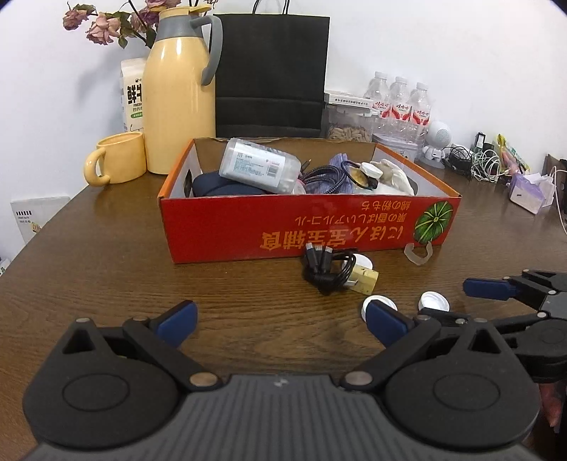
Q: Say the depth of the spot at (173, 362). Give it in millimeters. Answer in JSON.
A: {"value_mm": 65}
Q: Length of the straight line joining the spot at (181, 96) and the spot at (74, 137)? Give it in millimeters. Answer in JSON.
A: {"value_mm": 546}
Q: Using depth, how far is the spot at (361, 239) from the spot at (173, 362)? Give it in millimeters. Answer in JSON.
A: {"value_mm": 233}
